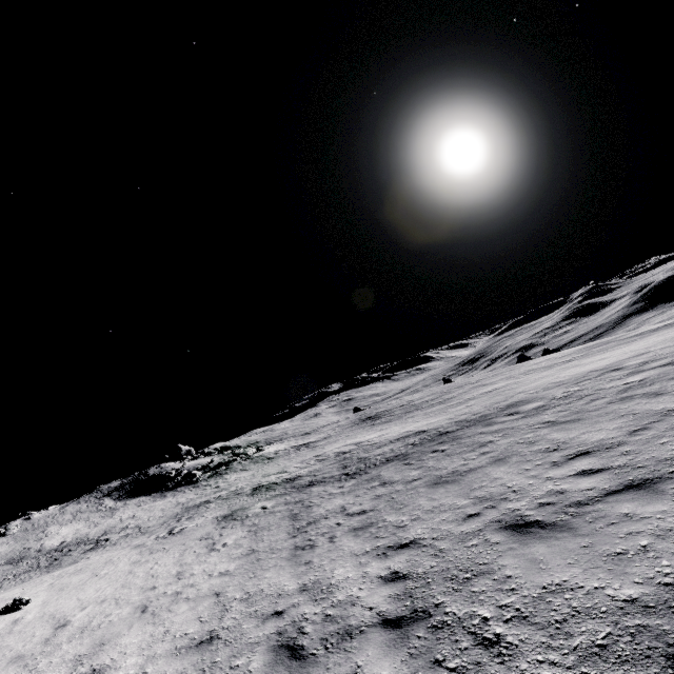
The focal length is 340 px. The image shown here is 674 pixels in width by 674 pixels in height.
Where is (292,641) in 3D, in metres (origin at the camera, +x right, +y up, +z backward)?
(-0.68, -4.64, -5.13)

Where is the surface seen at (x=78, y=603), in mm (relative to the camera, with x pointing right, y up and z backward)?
(-7654, -7903, -9977)

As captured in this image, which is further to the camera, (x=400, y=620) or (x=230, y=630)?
(x=230, y=630)

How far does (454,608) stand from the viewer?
4.41 meters

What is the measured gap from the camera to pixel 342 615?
5.28 metres

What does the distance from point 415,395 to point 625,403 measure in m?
37.7

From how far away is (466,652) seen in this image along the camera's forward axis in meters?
3.68

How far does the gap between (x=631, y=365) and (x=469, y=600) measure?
13.7m

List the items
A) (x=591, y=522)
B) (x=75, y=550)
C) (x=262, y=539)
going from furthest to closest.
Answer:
(x=75, y=550) → (x=262, y=539) → (x=591, y=522)

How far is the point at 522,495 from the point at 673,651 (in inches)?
155

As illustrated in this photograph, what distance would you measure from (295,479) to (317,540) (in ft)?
39.2

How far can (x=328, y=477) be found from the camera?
56.0ft

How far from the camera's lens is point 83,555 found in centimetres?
2066

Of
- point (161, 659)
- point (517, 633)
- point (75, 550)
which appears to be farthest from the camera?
point (75, 550)

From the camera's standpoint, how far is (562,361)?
23766 mm

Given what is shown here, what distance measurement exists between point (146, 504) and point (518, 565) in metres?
39.0

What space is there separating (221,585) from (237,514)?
25.9 ft

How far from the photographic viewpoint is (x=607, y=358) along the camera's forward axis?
17.5 m

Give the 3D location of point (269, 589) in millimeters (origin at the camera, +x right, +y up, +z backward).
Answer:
(-1465, -5441, -7270)

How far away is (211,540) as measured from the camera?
12.9m

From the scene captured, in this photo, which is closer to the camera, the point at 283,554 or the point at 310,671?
the point at 310,671

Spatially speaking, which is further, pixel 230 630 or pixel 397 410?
pixel 397 410

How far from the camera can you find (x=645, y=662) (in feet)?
9.21
